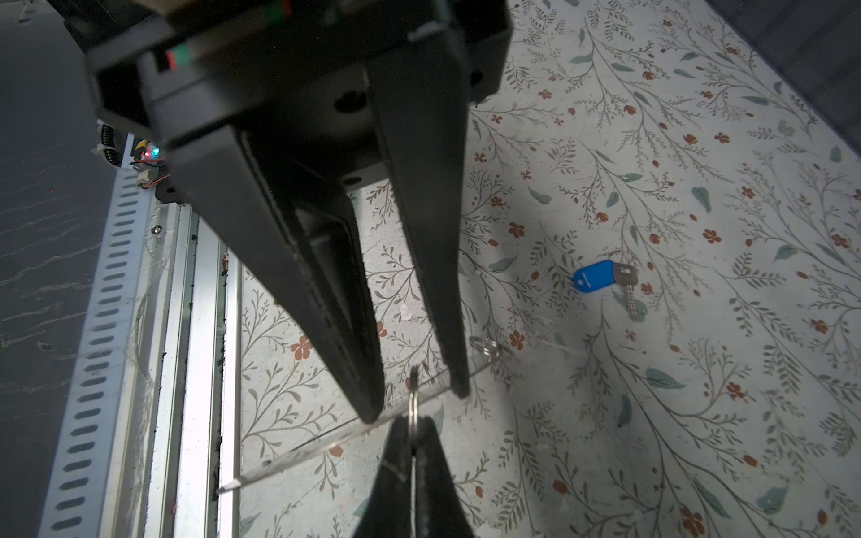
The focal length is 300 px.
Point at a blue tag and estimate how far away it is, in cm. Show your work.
Location: (593, 277)
Edges: (573, 284), (613, 270)
Size in the image = √((613 - 573)² + (284 - 270)²) = 42 px
True size ≈ 4.2 cm
Distance = focal length · true size / size in the image = 300 · 4.2 / 42 = 30.0 cm
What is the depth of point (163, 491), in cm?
21.9
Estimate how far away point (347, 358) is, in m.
0.082
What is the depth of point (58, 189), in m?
0.314
